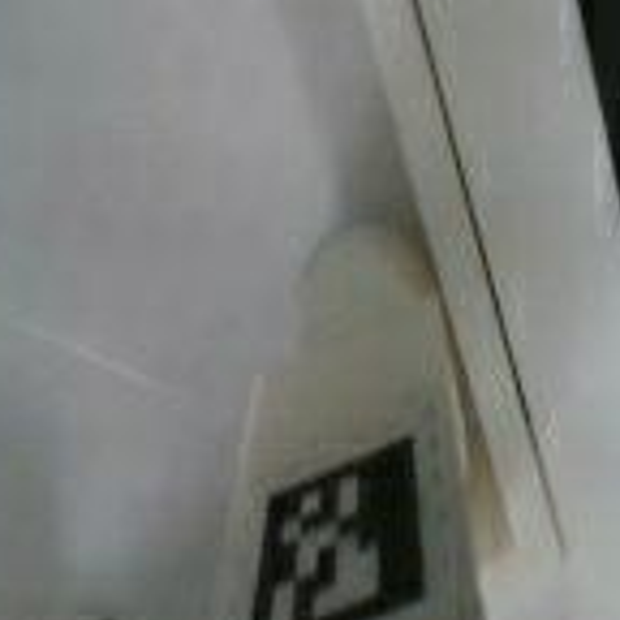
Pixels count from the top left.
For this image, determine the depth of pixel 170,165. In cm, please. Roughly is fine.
14 centimeters.
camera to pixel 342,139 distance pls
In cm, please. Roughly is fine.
13 centimeters.
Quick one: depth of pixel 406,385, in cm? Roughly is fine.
10 centimeters.
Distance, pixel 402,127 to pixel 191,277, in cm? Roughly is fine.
5 centimeters.
